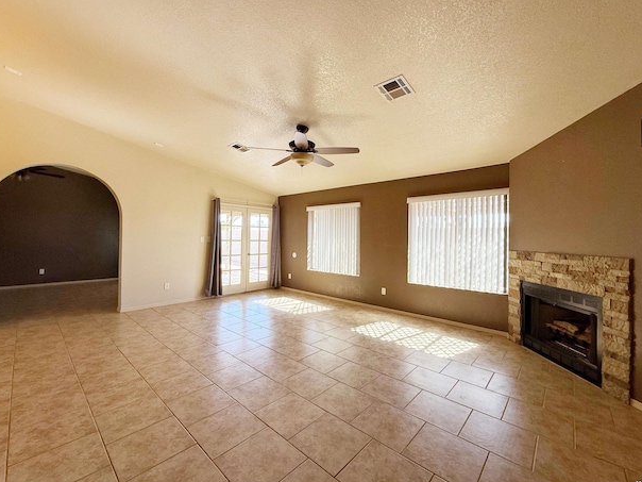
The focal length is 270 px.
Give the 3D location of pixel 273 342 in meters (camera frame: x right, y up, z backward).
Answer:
(-0.63, -1.36, -3.66)

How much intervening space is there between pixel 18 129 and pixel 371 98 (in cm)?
517

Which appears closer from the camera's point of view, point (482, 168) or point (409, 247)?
point (482, 168)

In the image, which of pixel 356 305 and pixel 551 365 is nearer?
pixel 551 365

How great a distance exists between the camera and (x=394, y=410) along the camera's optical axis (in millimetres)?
2202

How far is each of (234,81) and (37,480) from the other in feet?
10.9

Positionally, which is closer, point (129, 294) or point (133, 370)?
point (133, 370)

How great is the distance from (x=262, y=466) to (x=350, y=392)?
39.9 inches

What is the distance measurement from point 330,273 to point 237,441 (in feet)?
14.7

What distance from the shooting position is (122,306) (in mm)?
4983

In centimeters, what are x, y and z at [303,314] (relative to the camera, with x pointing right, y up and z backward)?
(-31, -135, -496)

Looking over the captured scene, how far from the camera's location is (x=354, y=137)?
143 inches

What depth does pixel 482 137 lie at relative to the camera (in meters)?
3.20

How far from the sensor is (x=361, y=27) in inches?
75.5

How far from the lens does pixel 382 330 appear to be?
4128 millimetres

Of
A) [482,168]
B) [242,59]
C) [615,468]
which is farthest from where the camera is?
[482,168]

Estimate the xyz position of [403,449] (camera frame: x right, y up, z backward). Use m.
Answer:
(0.56, -1.39, -1.78)

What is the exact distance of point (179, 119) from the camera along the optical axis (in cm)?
382

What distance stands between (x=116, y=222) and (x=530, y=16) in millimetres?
10462

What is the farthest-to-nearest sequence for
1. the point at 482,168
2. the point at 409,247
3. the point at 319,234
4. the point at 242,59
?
the point at 319,234 > the point at 409,247 > the point at 482,168 > the point at 242,59

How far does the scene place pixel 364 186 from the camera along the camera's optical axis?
18.2 ft

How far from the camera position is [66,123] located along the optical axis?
440 centimetres

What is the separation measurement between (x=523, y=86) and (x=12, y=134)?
654 centimetres
